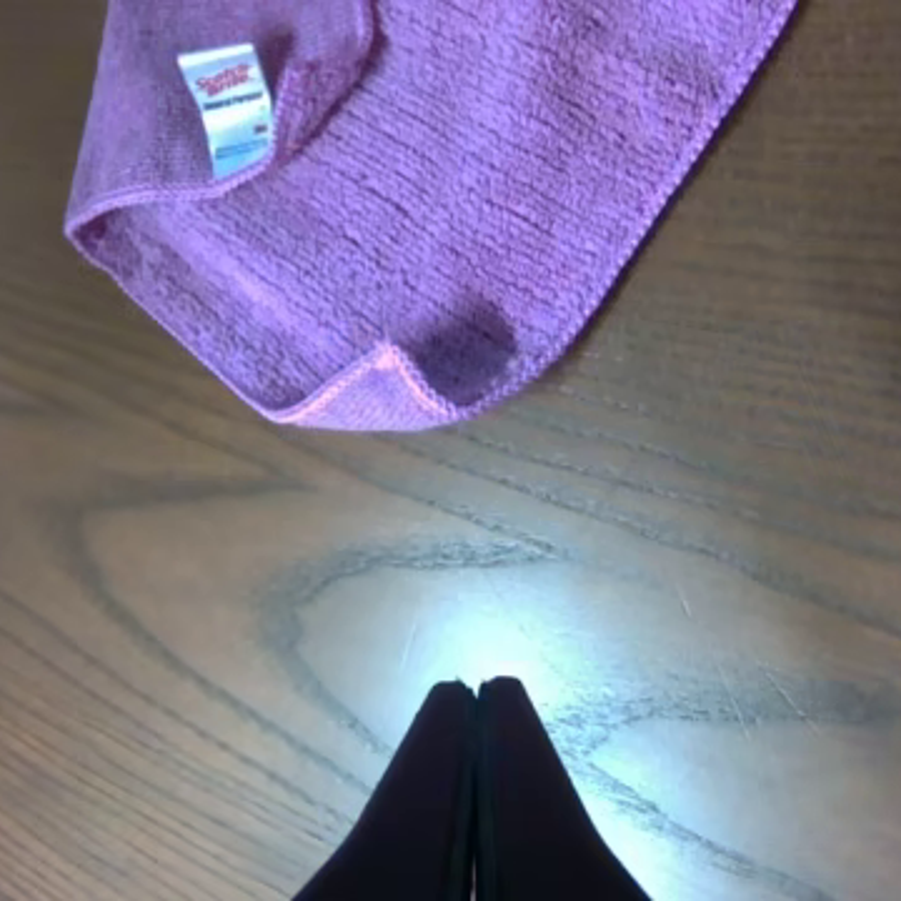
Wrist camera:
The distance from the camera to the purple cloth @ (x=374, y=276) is 0.224 meters.
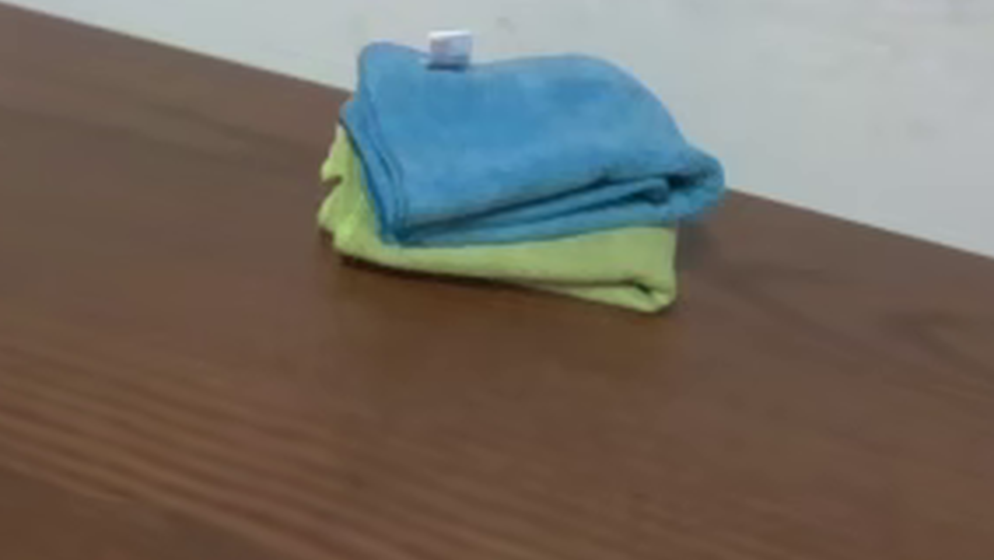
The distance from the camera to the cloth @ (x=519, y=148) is 0.486 meters.
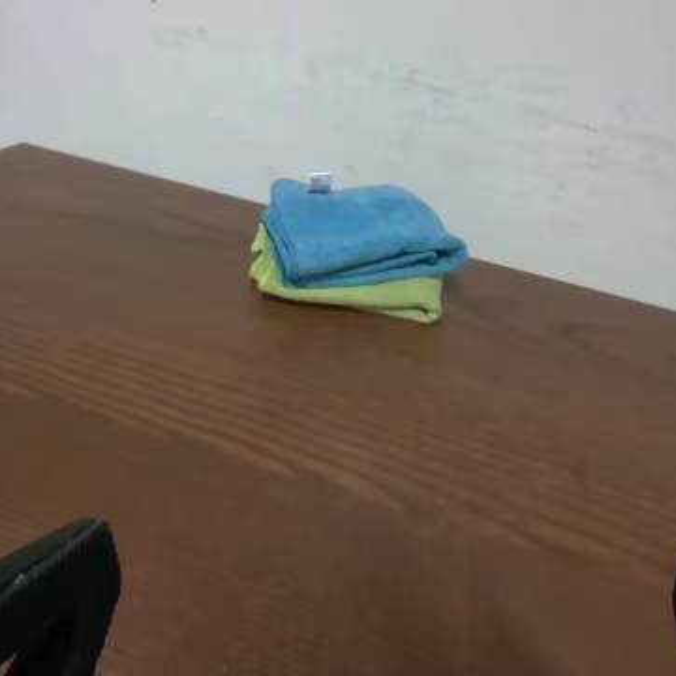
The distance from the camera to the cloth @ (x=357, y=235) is 0.486 meters.
